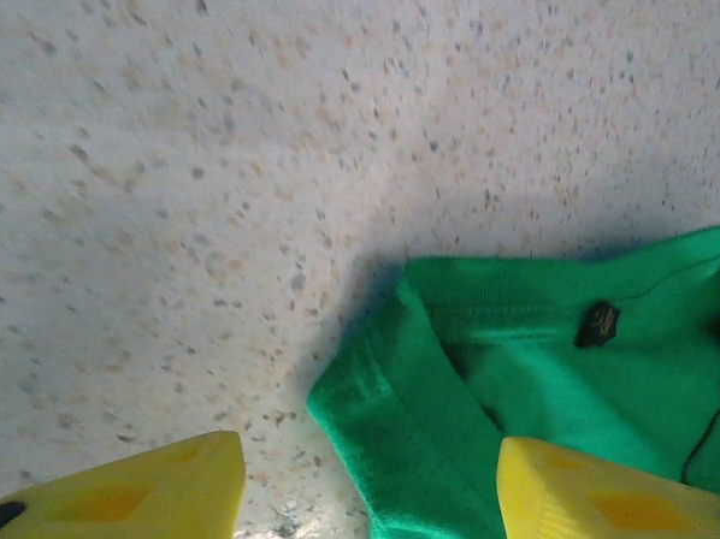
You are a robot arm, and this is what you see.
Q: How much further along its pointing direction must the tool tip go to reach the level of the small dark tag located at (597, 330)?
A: About 60 mm
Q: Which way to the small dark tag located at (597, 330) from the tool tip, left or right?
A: Right
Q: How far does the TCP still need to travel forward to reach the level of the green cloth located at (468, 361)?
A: About 45 mm
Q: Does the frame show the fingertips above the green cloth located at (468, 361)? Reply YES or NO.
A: NO
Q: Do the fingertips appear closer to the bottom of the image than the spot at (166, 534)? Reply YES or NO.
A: NO
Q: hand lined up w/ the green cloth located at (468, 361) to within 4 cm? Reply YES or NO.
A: YES
